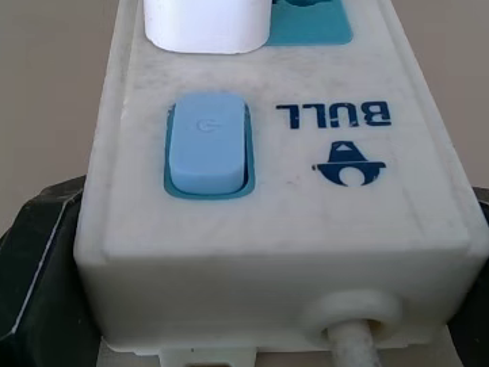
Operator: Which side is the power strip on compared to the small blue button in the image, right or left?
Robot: Right
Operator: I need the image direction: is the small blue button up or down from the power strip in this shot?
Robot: Up
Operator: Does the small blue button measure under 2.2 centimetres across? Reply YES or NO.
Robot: YES
